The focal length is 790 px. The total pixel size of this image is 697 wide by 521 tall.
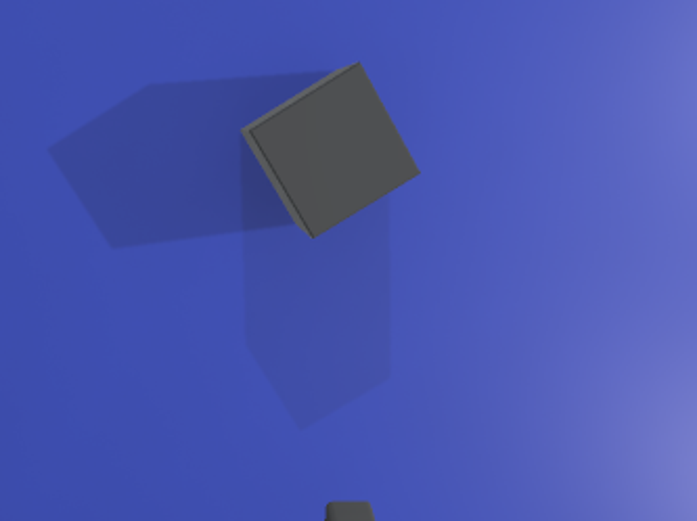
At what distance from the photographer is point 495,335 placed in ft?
0.643

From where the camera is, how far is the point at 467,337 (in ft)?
0.639

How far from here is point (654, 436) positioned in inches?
8.23

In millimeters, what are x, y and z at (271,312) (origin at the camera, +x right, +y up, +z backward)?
(-18, -12, -184)

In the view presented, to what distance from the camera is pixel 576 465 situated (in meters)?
0.206

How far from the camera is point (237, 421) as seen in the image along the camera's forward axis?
0.612 feet

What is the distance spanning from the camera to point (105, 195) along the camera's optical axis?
0.563 ft

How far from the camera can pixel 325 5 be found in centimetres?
17.5

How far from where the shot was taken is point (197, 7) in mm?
169
